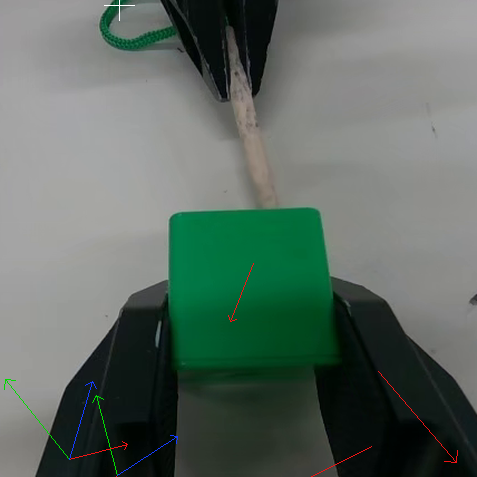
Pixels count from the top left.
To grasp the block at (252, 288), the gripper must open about 28 mm.
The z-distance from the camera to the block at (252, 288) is 75 mm.
